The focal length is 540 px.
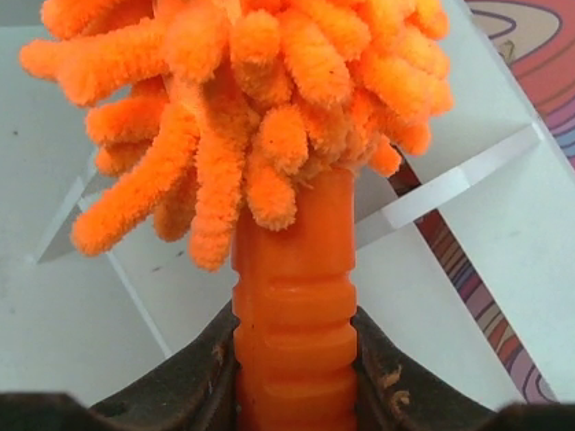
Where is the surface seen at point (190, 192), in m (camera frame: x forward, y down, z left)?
(0.100, -0.004, 0.018)

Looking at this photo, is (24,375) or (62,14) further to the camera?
(24,375)

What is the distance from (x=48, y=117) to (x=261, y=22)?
523mm

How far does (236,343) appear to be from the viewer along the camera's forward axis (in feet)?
0.354

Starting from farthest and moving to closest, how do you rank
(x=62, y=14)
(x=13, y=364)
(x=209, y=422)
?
1. (x=13, y=364)
2. (x=62, y=14)
3. (x=209, y=422)

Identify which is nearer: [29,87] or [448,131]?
[448,131]

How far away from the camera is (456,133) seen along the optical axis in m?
0.333

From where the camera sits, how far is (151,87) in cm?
9.8

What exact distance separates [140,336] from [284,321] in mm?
423

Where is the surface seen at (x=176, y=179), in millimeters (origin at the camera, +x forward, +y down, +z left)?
(94, -6, 19)

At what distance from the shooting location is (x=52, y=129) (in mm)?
543

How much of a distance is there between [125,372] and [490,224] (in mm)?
328

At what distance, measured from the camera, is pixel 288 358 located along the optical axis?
10.3 centimetres

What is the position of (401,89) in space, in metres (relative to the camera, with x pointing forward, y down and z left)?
(0.097, -0.022, -0.020)

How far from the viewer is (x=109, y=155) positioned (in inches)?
4.03

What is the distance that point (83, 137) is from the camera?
0.559 meters

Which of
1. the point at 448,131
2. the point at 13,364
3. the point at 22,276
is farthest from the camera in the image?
the point at 22,276

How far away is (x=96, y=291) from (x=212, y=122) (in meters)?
0.438

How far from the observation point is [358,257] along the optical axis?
13.23 inches

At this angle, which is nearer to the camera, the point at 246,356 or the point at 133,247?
the point at 246,356

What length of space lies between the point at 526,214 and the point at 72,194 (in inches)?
12.01

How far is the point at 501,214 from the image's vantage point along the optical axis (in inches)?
12.98
